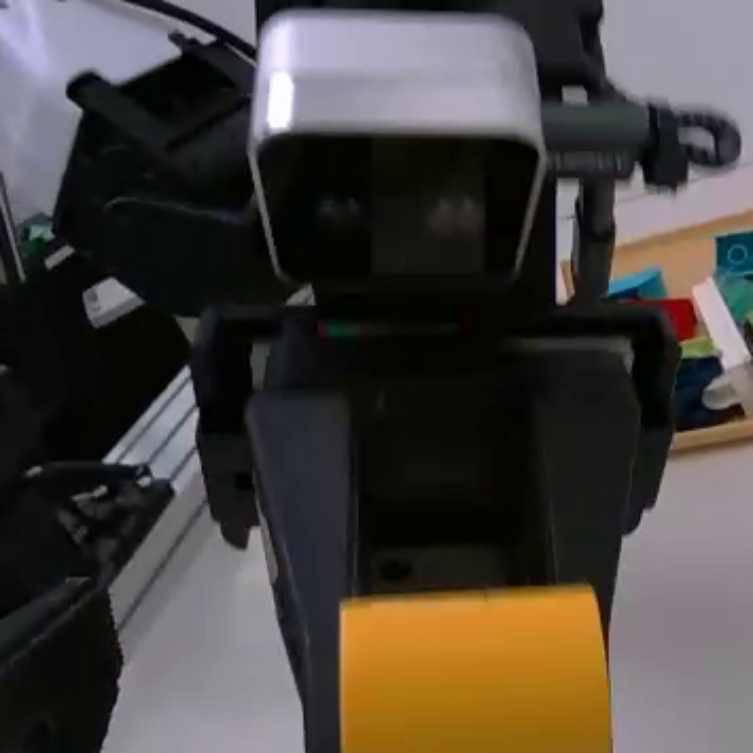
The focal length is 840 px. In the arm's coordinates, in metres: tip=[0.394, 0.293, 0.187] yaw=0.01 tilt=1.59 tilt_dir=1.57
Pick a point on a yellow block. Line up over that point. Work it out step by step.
Yellow block: pixel (476, 692)
Where the gripper would land: (501, 658)
Offset right in the image ≈ -0.004 m
Offset up in the image ≈ -0.004 m
Image right, in the arm's axes = (cos(yaw), sin(yaw)) = (cos(0.01), sin(0.01)) = (1.000, 0.010)
Image up, in the arm's axes = (-sin(yaw), cos(yaw)) = (-0.010, 1.000)
Move = offset right × image right + offset up × image up = -0.004 × (1.000, 0.010) + (-0.004) × (-0.010, 1.000) = (-0.004, -0.004) m
Target = tip + move = (0.394, 0.293) + (-0.004, -0.004) = (0.390, 0.289) m
Length of the move = √((-0.004)² + (-0.004)²) = 0.006 m
Already lined up (within 0.02 m)? 0.006 < 0.02, so yes
